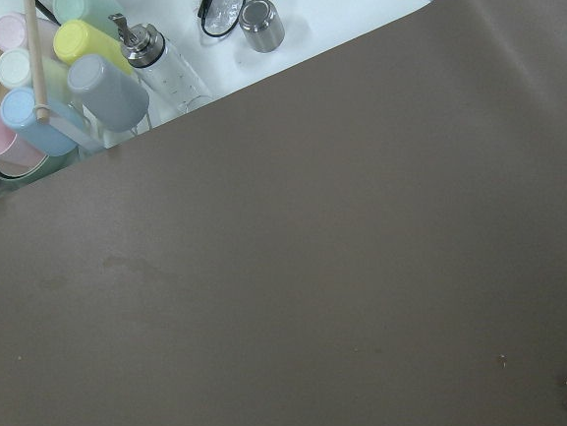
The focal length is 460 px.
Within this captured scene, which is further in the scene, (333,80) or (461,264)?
(333,80)

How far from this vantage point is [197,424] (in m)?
0.46

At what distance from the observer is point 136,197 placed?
1.819ft

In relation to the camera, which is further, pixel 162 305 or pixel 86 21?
pixel 86 21

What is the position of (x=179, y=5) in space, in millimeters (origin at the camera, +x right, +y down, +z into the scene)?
(-173, -345, 767)

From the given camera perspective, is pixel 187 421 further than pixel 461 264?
Yes

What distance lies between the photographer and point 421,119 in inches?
19.02

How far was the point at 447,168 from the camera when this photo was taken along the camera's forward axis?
0.46 metres

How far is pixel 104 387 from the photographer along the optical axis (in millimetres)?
495

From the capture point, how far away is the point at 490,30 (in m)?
0.49

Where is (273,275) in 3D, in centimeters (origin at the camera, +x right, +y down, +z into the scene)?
(-1.0, 6.6, 47.9)

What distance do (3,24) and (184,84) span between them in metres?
0.29

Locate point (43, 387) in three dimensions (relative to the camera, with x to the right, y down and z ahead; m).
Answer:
(-0.272, 0.198, 0.516)

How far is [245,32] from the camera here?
664 mm

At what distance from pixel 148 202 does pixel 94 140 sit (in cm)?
14.6

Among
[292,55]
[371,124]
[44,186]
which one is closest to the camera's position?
[371,124]

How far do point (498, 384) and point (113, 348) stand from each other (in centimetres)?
39.3

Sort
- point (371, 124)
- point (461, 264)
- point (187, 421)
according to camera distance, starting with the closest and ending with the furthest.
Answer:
point (461, 264) → point (187, 421) → point (371, 124)

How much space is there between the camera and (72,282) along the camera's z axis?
1.791ft

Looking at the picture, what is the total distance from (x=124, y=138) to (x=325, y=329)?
0.39m

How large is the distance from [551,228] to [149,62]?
46.7cm

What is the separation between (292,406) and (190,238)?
211 mm

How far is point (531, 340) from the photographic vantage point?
39.6 cm
